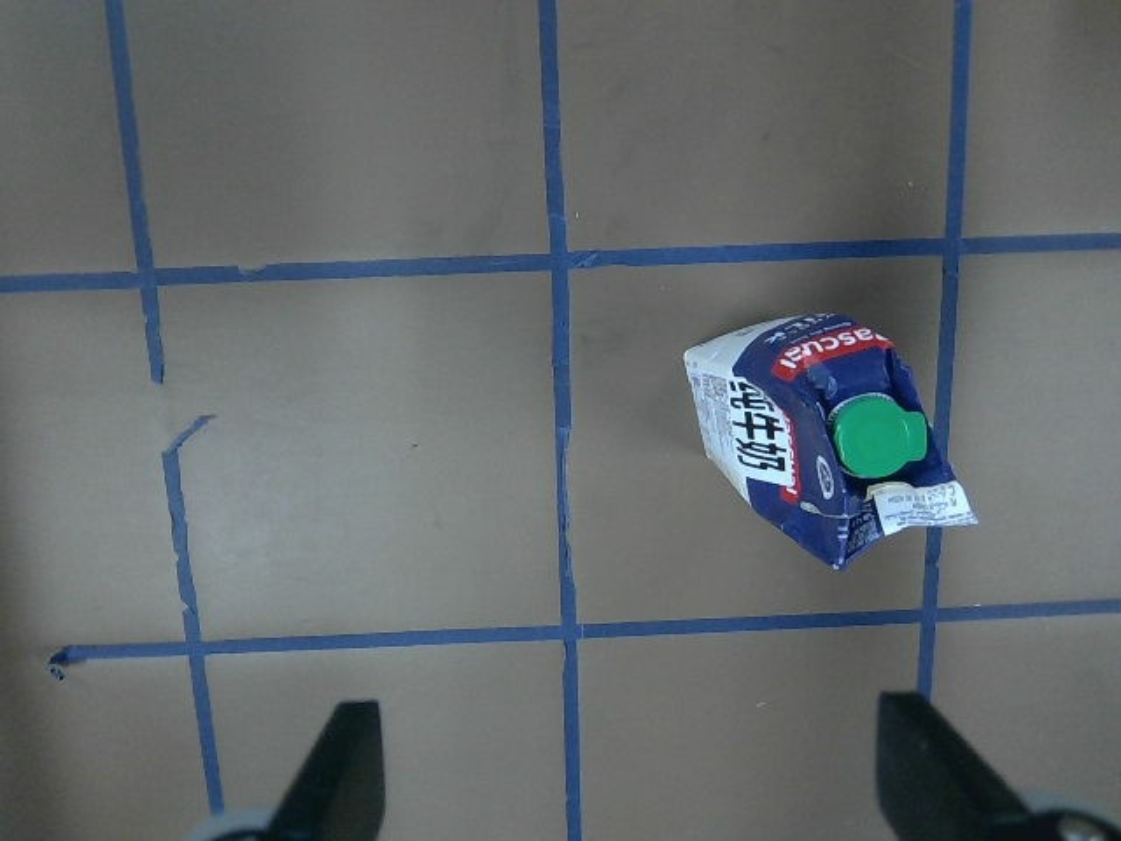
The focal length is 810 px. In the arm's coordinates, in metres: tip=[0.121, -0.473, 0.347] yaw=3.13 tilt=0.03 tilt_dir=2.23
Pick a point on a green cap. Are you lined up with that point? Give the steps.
Green cap: pixel (878, 437)
Going straight down, the gripper lands at: (573, 437)
Offset right in the image ~ 0.113 m
Offset up in the image ~ 0.027 m
Image right, in the arm's axes = (cos(yaw), sin(yaw)) = (cos(3.13), sin(3.13)) = (-1.000, 0.012)
Image up, in the arm's axes = (-sin(yaw), cos(yaw)) = (-0.012, -1.000)
Move = offset right * image right + offset up * image up = 0.113 * (-1.000, 0.012) + 0.027 * (-0.012, -1.000) = (-0.113, -0.026) m
New position = tip + move = (0.121, -0.473) + (-0.113, -0.026) = (0.008, -0.499) m
Distance to move = sqrt((-0.113)**2 + (-0.026)**2) = 0.116 m
Lined up (within 0.02 m)? 0.116 >= 0.02, so no
